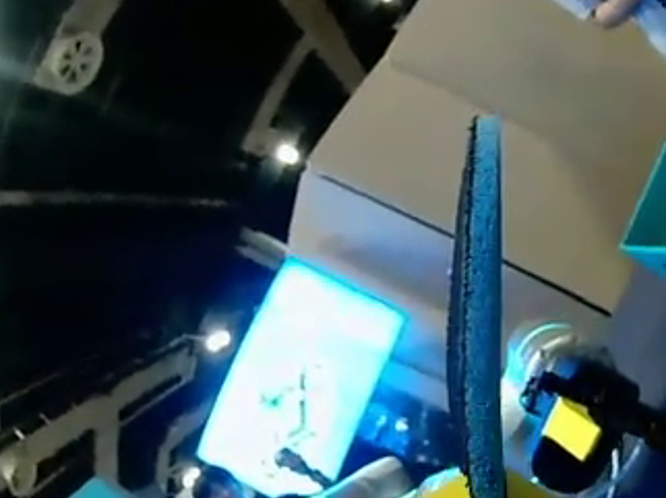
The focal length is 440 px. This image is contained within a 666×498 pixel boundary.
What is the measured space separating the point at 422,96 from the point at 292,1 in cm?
307.7

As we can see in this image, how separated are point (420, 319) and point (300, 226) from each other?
0.744 metres

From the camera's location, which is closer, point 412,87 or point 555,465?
point 555,465

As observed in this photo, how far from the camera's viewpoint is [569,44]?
1.779 meters

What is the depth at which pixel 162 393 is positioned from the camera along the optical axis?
15.829 ft

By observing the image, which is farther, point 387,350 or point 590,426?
point 387,350

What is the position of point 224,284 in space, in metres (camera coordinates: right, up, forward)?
(-1.324, -0.373, 5.133)

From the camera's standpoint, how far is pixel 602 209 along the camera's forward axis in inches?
68.38

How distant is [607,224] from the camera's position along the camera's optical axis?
1.723m

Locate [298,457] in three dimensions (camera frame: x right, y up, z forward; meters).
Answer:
(-0.203, -0.897, 1.789)

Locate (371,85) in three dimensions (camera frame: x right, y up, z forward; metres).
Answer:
(0.139, 0.803, 2.056)

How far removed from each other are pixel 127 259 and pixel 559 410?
4556mm

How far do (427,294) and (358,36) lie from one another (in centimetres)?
387.2

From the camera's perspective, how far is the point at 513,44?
187.0 centimetres

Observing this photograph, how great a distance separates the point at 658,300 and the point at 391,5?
192.62 inches

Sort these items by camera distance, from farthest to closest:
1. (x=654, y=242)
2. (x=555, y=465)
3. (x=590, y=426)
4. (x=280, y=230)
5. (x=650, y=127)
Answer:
(x=280, y=230)
(x=650, y=127)
(x=654, y=242)
(x=555, y=465)
(x=590, y=426)

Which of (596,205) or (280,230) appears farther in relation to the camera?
(280,230)

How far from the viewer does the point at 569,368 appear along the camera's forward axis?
0.315 m

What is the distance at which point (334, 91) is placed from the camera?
4.954 meters

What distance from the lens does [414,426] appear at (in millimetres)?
2215

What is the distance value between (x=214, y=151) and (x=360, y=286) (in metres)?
3.134

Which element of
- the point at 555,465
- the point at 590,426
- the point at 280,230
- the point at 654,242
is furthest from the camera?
the point at 280,230

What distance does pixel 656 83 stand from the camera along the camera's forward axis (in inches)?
64.79
